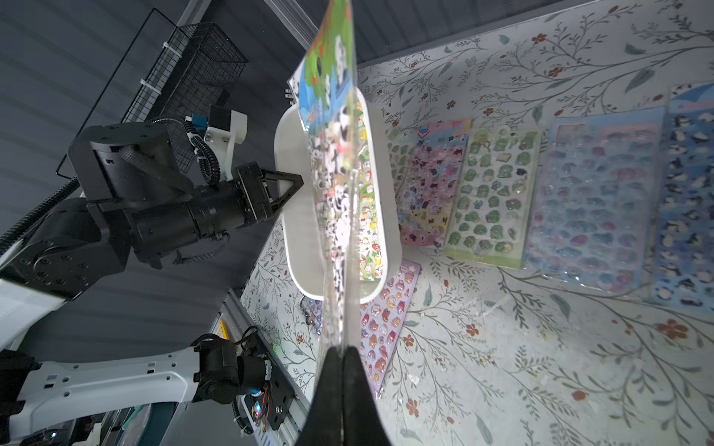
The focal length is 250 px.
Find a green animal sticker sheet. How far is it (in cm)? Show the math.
Position in the image: (492, 209)
Endpoints: (481, 262), (503, 127)
Span in pixels = √((503 - 481)² + (262 - 127)²) = 137 px
Physical span ≈ 19.6 cm
Depth = focal length · physical span / span in pixels = 250 · 19.6 / 137 = 35.8 cm
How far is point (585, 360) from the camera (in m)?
0.243
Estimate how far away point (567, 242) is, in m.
0.283
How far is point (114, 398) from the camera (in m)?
0.347
